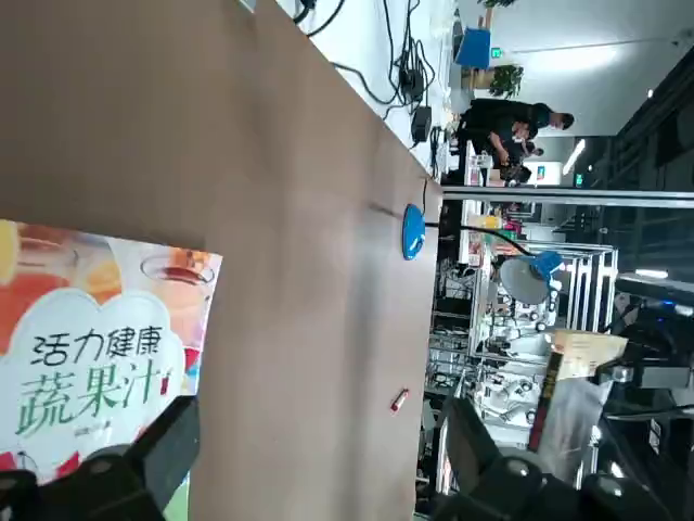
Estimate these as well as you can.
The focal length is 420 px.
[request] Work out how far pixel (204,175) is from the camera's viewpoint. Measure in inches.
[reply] 13.4in.
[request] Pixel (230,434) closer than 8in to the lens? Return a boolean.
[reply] False
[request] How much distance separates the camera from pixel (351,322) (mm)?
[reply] 701mm.
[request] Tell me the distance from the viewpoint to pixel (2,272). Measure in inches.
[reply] 7.9in.
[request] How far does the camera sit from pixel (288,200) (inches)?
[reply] 18.6in.
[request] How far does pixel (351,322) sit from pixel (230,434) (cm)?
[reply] 32.8cm.
